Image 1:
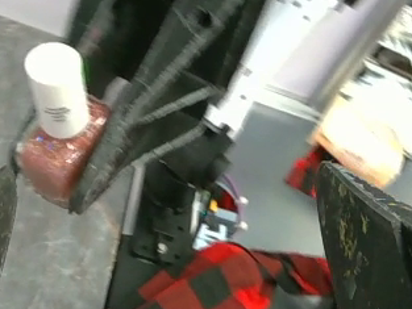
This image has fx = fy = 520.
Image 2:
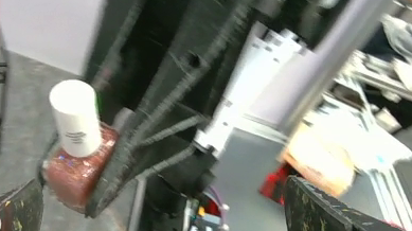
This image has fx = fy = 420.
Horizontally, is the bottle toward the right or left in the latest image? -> left
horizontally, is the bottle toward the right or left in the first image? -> left
